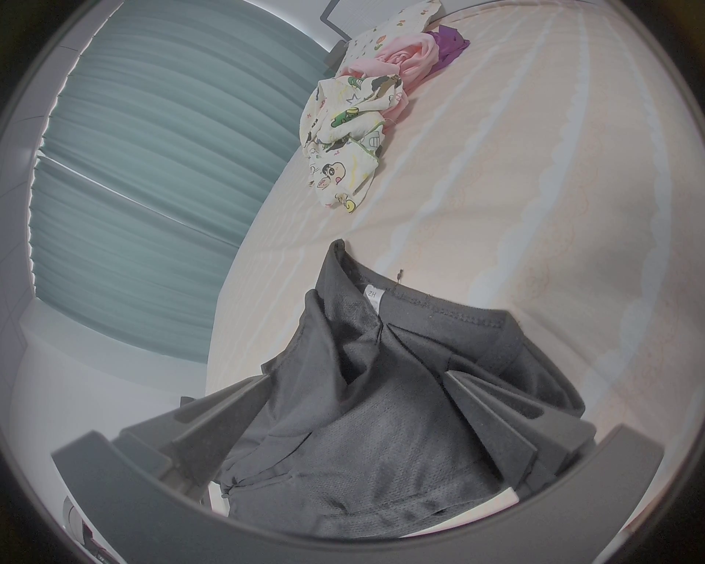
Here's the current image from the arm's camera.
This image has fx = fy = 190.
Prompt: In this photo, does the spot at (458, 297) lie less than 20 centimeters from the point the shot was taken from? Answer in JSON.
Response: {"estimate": true}

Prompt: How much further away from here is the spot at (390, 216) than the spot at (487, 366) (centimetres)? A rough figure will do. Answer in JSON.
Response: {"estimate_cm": 9}

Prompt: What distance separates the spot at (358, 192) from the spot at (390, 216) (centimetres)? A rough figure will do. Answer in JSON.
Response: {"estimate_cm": 8}

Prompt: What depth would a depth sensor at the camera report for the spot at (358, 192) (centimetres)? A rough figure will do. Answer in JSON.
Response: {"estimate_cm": 22}

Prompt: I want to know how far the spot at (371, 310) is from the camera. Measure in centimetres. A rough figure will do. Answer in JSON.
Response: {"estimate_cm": 14}

